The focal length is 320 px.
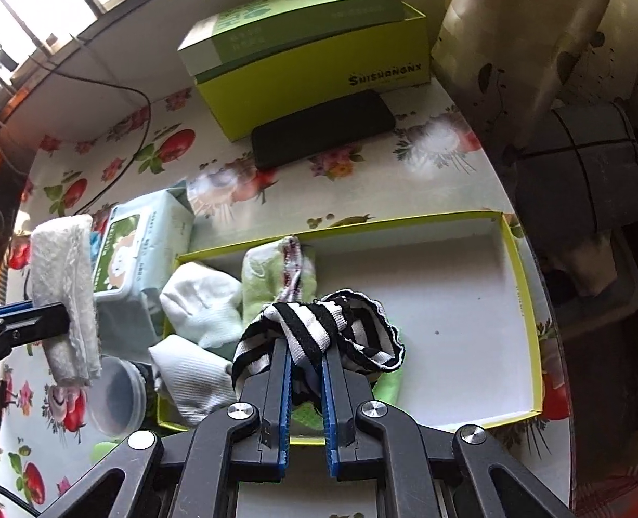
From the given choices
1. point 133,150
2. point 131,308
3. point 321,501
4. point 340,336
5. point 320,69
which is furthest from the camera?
point 133,150

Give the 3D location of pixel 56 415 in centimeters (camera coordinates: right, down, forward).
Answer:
(-33.6, 20.3, 27.0)

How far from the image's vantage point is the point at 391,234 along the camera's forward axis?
0.809 feet

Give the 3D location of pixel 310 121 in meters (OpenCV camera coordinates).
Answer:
(-0.009, -0.160, 0.349)

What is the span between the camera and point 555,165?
1.357 ft

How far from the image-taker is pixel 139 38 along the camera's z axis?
36.4 cm

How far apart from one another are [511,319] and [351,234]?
0.464 feet

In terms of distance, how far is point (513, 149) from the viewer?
0.360 m

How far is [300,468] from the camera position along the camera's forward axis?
0.667ft

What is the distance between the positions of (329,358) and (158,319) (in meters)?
0.198

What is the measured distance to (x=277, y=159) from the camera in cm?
33.5

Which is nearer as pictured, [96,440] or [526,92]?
[96,440]

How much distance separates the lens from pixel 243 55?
282 millimetres

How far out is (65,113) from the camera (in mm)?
437

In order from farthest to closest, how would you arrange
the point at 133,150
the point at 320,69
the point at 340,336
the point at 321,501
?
the point at 133,150
the point at 320,69
the point at 321,501
the point at 340,336

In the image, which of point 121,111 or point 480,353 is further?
point 121,111

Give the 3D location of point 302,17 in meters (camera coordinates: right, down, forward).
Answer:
(-0.013, -0.246, 0.258)

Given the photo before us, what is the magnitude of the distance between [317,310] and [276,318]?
1.5 cm

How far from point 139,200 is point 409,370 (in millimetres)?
298

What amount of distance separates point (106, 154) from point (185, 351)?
0.483 m

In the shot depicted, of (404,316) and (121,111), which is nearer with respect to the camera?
(404,316)

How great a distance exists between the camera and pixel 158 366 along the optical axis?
206 mm

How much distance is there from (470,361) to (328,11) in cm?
34.5
